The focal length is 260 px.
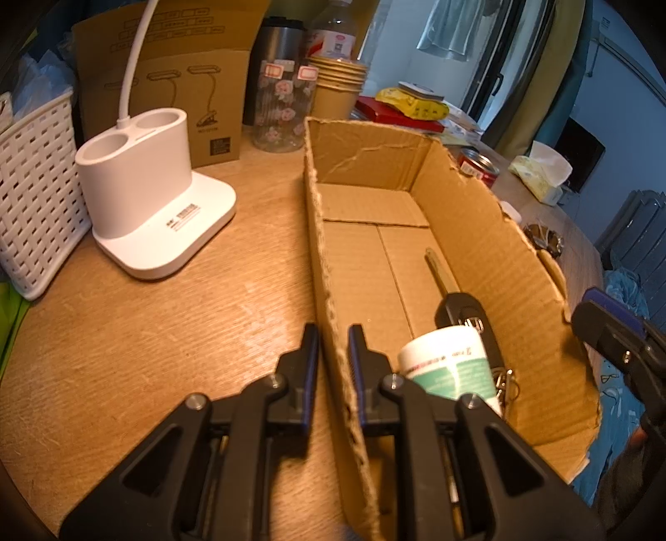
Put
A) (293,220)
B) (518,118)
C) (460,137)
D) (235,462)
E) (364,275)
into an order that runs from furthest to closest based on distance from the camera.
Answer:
1. (518,118)
2. (460,137)
3. (293,220)
4. (364,275)
5. (235,462)

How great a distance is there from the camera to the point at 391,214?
0.217 meters

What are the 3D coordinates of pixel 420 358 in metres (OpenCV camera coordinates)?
(0.037, 0.038, 0.097)

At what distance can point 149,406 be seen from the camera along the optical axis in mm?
88

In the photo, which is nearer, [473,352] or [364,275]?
[473,352]

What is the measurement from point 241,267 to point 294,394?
0.102 m

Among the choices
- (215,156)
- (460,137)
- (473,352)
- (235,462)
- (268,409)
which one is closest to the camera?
(235,462)

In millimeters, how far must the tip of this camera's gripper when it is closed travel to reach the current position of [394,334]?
41

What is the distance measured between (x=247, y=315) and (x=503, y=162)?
67.7 cm

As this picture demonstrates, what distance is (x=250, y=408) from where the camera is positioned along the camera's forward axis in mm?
64

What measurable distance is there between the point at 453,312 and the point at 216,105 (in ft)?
0.837

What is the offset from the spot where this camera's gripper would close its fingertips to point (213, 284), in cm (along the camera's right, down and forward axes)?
(-7.1, -2.4, 1.2)

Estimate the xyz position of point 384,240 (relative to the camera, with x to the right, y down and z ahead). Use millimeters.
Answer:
(42, -21, 196)

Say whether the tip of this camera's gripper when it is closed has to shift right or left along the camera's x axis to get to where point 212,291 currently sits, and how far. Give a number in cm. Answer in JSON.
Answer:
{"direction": "left", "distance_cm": 7.0}

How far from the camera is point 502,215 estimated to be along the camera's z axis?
14.1cm

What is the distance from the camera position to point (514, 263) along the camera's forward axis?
131 mm

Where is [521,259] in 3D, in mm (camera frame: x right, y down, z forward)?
(118, -5, 125)

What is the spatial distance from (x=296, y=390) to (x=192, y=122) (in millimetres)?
233

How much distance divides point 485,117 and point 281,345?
132.7 centimetres

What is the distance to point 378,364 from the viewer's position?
0.089 metres

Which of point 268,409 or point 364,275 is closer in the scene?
point 268,409

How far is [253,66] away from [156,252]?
27.2 cm

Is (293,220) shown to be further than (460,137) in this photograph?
No

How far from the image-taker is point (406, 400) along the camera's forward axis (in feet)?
0.221

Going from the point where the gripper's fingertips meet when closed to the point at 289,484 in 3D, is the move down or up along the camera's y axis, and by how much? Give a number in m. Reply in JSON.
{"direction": "down", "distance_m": 0.064}

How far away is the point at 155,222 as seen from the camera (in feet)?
0.478

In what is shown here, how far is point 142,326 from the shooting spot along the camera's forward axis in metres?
0.113
